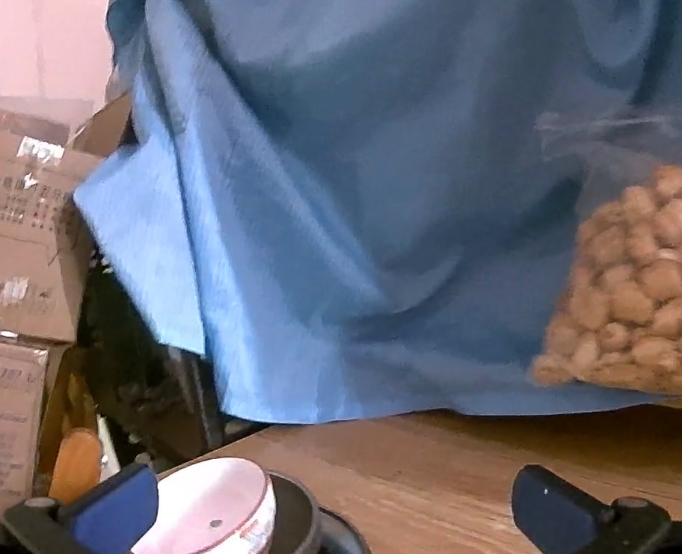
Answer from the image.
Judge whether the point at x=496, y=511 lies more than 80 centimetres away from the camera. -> no
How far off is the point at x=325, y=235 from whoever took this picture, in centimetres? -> ~52.7 centimetres
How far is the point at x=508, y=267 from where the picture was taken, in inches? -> ~20.2 inches
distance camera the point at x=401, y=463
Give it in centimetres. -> ~43.3 centimetres
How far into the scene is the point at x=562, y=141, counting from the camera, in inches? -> ~16.4 inches
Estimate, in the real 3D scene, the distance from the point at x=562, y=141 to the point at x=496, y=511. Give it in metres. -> ~0.292 metres
